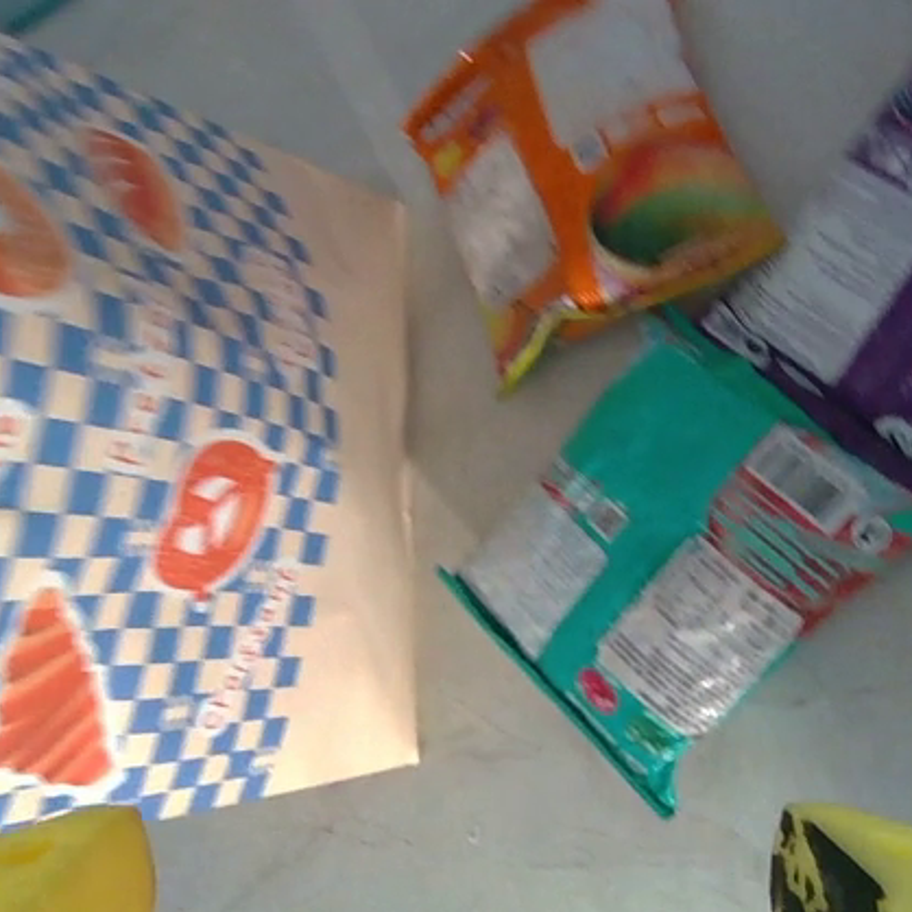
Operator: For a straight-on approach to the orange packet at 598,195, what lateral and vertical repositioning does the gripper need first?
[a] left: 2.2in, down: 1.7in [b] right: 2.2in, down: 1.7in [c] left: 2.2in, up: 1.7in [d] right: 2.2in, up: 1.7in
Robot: [d]
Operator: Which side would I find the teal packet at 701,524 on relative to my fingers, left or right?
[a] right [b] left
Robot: [a]
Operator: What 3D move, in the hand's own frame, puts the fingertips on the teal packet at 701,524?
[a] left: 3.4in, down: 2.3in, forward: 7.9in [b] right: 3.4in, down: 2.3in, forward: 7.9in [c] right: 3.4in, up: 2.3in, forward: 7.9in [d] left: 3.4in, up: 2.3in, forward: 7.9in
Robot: [b]
